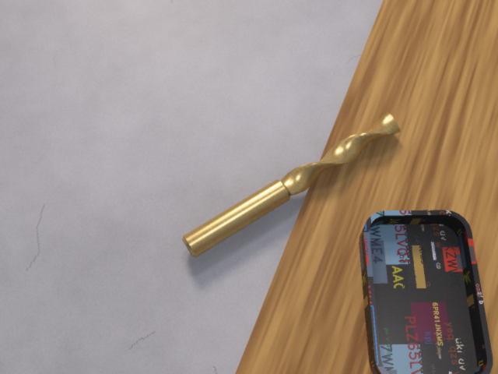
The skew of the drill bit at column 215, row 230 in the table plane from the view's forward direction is 60°.
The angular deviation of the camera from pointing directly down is 24°.
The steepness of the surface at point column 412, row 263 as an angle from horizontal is 0°.
